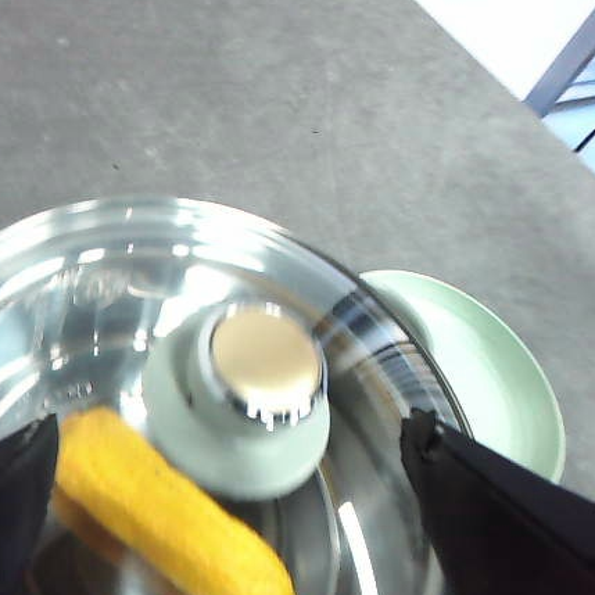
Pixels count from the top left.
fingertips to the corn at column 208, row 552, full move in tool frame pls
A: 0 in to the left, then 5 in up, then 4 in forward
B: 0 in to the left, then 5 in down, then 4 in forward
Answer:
B
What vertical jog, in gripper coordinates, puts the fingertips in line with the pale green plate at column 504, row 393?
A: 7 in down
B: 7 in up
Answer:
A
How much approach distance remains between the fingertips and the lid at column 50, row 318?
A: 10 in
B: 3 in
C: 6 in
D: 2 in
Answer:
C
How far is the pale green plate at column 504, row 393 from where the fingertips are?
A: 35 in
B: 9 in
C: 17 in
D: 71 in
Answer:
C
